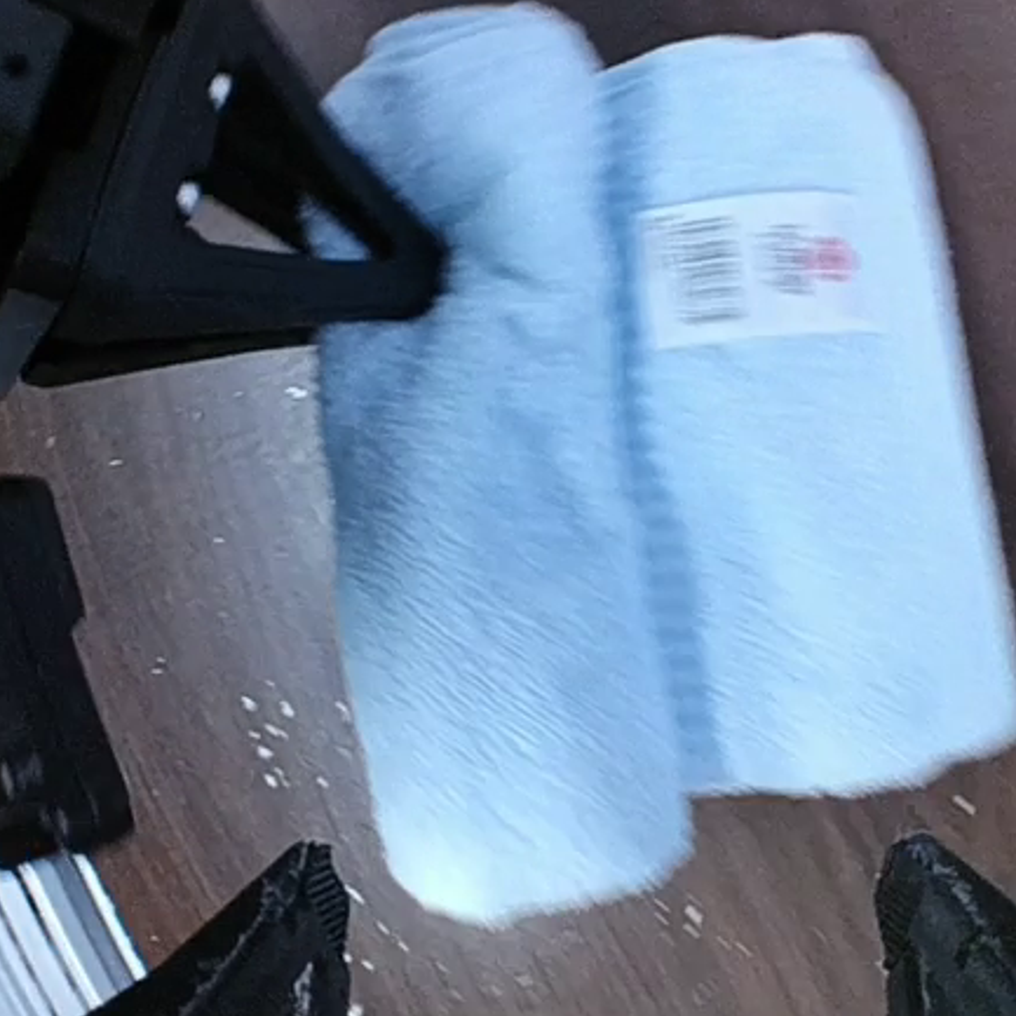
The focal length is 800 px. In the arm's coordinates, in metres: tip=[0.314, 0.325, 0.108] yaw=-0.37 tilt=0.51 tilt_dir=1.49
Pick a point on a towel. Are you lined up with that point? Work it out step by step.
Towel: pixel (503, 665)
Spot straight below the gripper: (653, 775)
Error right in the image ≈ -0.026 m
Error up in the image ≈ 0.022 m
Image right, in the arm's axes = (cos(yaw), sin(yaw)) = (cos(-0.37), sin(-0.37)) = (0.932, -0.362)
Image up, in the arm's axes = (-sin(yaw), cos(yaw)) = (0.362, 0.932)
Move = error right × image right + error up × image up = -0.026 × (0.932, -0.362) + 0.022 × (0.362, 0.932) = (-0.016, 0.030) m
Target = tip + move = (0.314, 0.325) + (-0.016, 0.030) = (0.298, 0.355) m
Length of the move = √((-0.016)² + 0.030²) = 0.034 m
Lined up (within 0.02 m)? 0.034 ≥ 0.02, so no
